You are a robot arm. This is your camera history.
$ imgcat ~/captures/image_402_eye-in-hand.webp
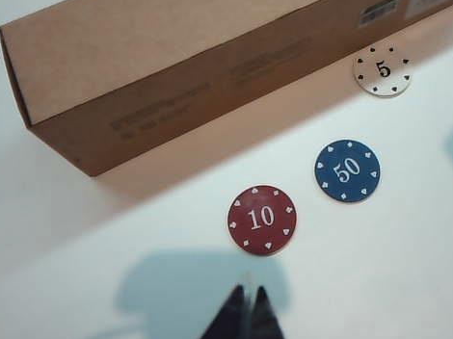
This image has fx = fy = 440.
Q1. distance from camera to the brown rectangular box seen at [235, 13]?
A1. 0.224 meters.

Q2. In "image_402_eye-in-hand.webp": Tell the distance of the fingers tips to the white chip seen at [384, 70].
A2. 0.218 meters.

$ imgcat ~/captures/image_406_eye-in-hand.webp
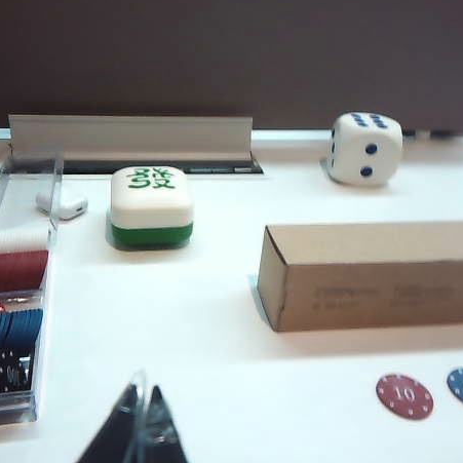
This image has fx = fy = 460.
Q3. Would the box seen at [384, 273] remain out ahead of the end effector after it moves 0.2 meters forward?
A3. Yes.

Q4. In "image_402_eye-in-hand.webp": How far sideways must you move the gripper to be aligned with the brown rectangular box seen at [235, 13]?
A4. Left by 0.021 meters.

